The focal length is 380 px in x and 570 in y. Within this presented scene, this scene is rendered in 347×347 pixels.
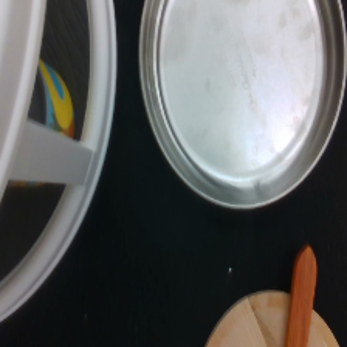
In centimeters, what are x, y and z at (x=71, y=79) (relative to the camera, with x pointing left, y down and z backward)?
(8.7, -5.1, -31.2)

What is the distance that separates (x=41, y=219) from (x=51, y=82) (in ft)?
0.237

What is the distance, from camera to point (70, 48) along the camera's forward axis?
314 millimetres

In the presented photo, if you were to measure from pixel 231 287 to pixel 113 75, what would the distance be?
0.150 metres

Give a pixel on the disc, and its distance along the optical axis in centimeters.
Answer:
(254, 325), 30.9 centimeters

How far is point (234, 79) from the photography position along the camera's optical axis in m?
0.318

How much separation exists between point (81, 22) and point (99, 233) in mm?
117

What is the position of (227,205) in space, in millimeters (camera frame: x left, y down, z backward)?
(-39, 17, -308)

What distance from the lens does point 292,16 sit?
32.0 centimetres

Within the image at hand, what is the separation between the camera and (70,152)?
0.249m

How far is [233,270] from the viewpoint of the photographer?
0.316 metres

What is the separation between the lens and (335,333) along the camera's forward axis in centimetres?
31.4

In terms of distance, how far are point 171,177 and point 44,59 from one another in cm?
12.2

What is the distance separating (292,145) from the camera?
317 mm

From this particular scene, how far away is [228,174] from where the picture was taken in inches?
12.44
